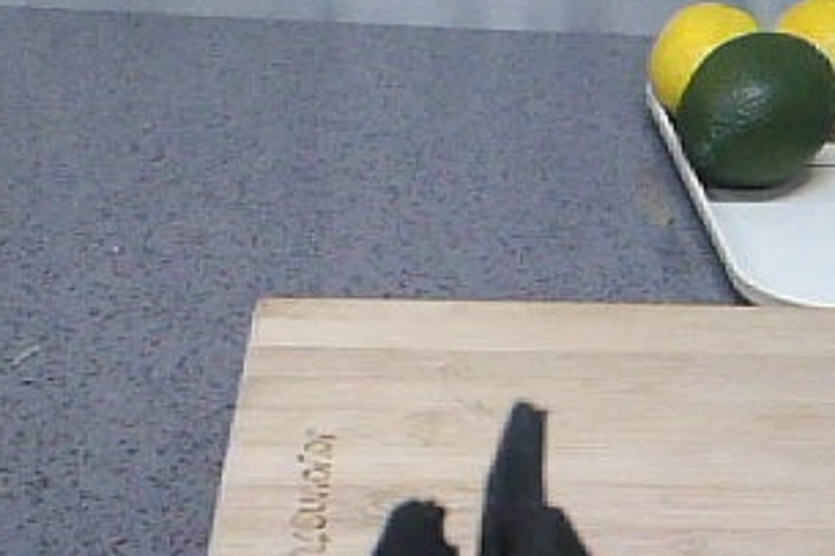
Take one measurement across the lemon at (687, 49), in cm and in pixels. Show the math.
Physical span ~ 5.6 cm
Edges: (652, 85), (731, 6)
Span in pixels = sqrt((731 - 652)**2 + (85 - 6)**2) = 112 px
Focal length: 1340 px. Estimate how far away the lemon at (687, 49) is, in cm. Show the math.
Distance = focal length * physical span / span in pixels = 1340 * 5.6 / 112 = 67.0 cm
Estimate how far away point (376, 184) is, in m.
0.61
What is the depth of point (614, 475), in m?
0.39
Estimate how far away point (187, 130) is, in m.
0.66
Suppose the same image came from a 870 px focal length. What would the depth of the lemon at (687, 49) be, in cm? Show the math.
Distance = focal length * physical span / span in pixels = 870 * 5.6 / 112 = 43.5 cm
